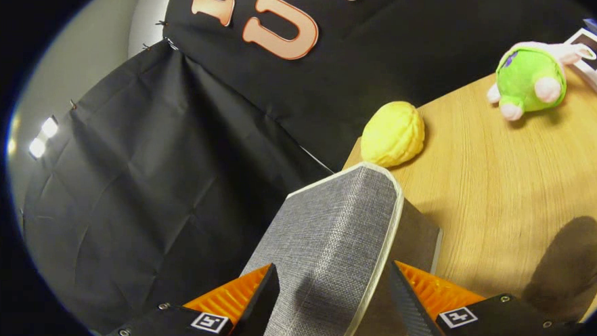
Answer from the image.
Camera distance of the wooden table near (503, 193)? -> approx. 0.201 metres
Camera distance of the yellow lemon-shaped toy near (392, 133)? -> approx. 0.417 metres
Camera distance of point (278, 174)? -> approx. 0.961 metres
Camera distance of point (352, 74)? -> approx. 0.680 metres
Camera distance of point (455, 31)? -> approx. 0.348 metres
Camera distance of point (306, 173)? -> approx. 0.994 metres
